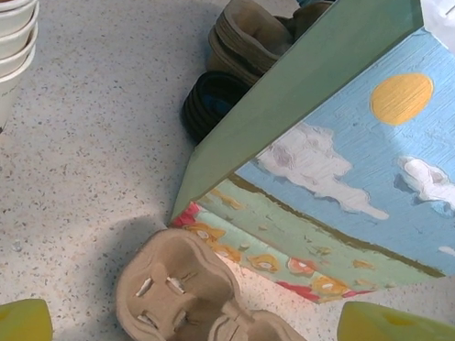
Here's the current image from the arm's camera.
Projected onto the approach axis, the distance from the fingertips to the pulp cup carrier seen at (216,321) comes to 0.15 m.
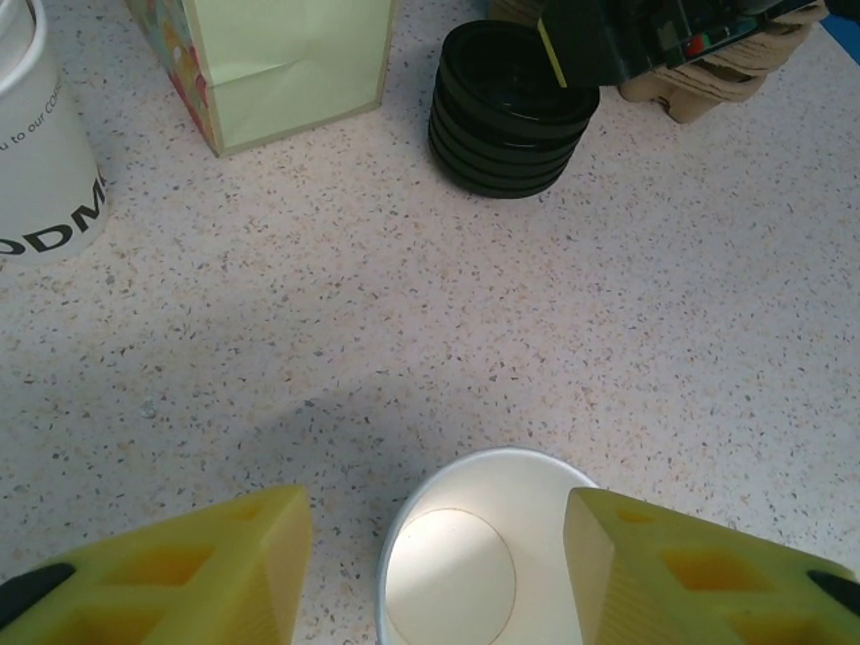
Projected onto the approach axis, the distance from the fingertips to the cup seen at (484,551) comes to 0.10 m.
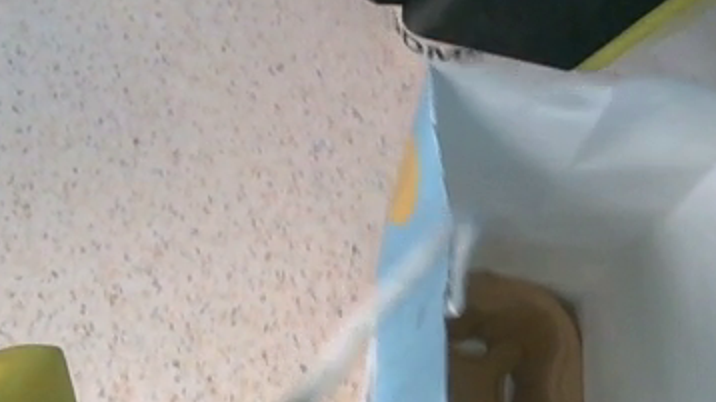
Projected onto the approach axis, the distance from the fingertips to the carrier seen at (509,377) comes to 0.26 m.
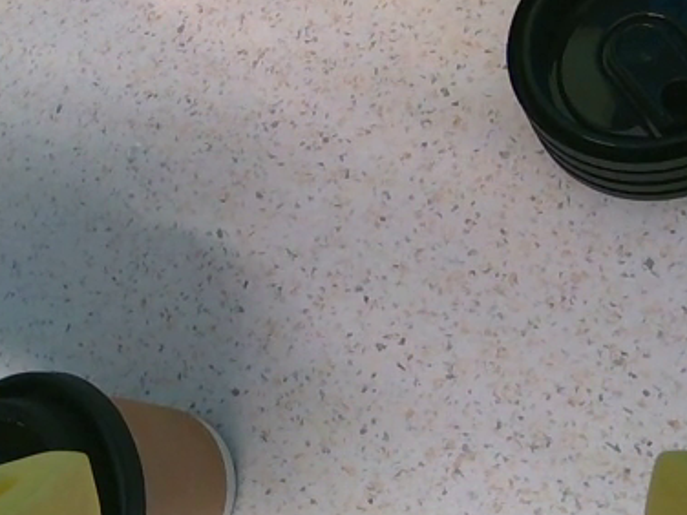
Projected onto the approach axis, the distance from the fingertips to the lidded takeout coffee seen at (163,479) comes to 0.11 m.
